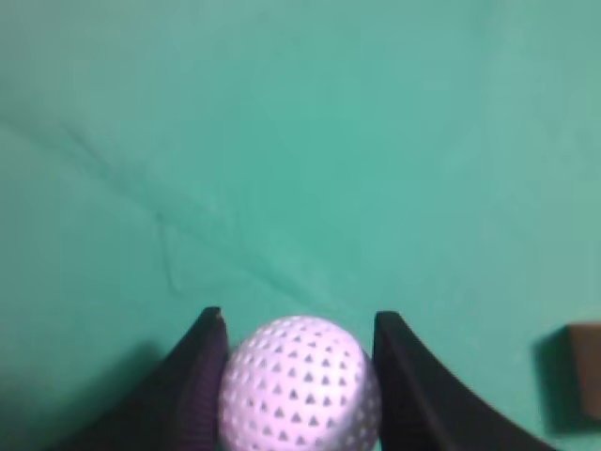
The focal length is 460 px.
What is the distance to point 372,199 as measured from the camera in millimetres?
204

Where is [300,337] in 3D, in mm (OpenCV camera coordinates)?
(0, 29, 103)

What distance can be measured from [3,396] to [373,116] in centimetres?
19.9

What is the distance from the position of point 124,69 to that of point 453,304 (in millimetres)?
184

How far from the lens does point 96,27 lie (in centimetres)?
22.4

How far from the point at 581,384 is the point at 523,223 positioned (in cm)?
6.6

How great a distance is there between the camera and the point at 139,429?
0.221ft

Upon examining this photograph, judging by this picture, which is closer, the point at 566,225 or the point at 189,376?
the point at 189,376

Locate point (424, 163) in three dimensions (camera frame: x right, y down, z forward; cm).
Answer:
(5.4, -2.0, 20.5)

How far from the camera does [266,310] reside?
19.8 centimetres

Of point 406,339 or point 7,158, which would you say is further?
point 7,158

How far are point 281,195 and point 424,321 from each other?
0.082m

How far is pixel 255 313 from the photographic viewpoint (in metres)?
0.198

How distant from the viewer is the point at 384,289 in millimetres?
197

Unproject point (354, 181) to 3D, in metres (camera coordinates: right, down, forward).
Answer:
(0.023, -0.012, 0.206)

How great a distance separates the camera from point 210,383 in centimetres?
9.1

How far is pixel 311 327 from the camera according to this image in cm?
10.7

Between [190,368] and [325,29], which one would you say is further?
[325,29]

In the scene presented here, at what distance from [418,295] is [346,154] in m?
0.069

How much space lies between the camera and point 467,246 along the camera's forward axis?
19.8cm

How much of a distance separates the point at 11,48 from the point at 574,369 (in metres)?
0.286
